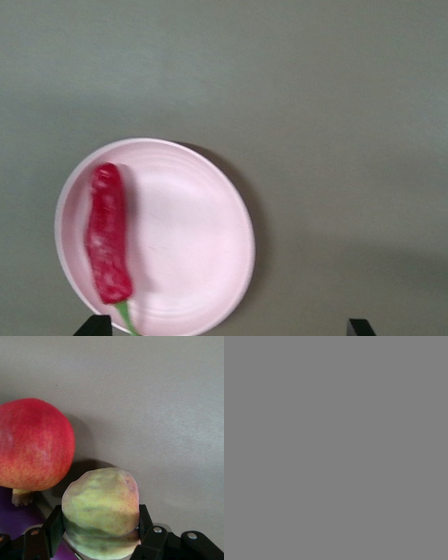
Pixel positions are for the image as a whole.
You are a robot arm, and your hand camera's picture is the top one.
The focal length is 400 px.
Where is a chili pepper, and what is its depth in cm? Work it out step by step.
Location: (108, 235)
Edge pixels: (98, 167), (118, 310)
Size in pixels = √((118 − 98)² + (310 − 167)²) = 144 px
Real size ≈ 14.4 cm
Distance = focal length × real size ÷ size in pixels = 400 × 14.4 ÷ 144 = 40.0 cm
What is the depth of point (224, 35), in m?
0.356
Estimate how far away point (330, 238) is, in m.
0.370
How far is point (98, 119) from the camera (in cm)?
39.1
